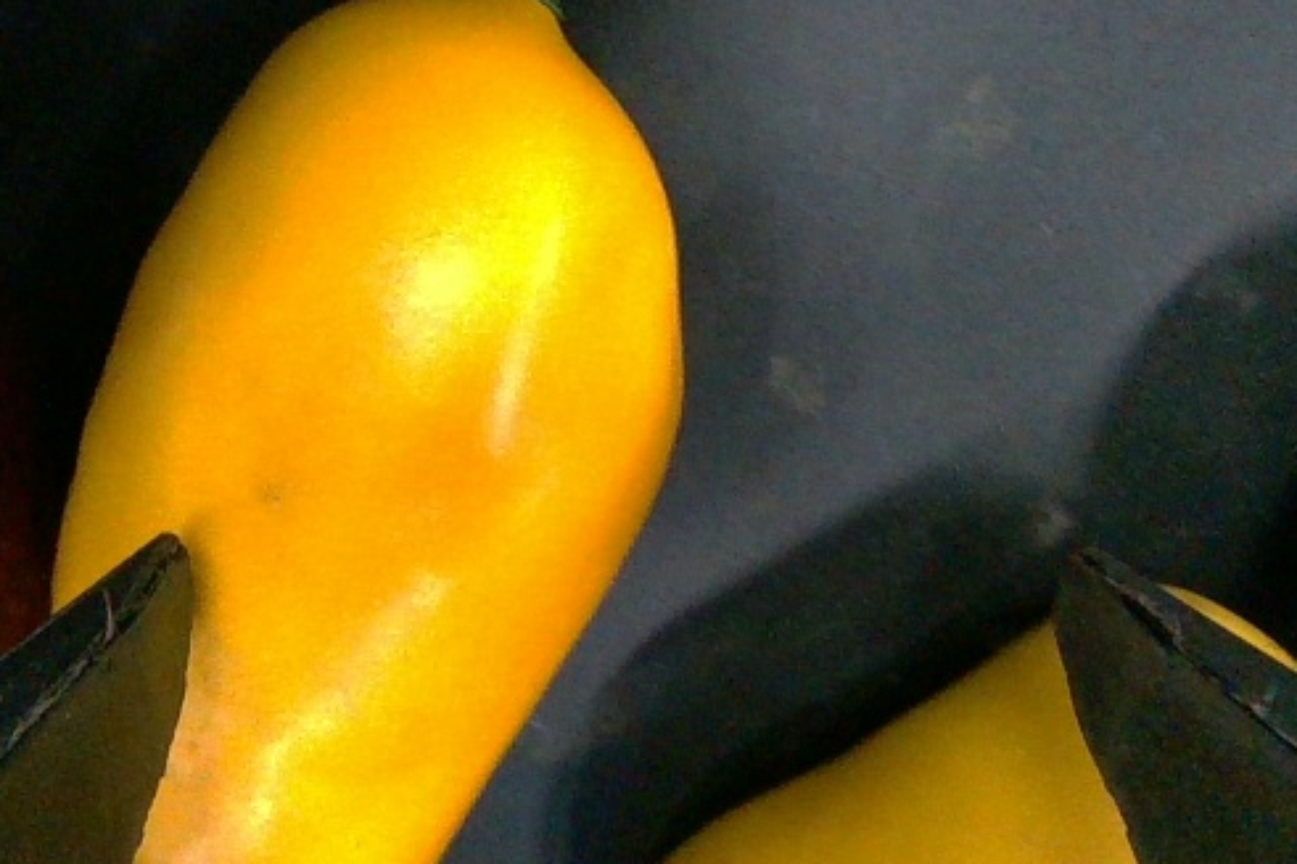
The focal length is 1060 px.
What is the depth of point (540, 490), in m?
0.10
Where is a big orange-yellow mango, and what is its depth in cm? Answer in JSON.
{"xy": [392, 387], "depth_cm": 9.7}
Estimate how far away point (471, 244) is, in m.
0.10
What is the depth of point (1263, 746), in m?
0.07
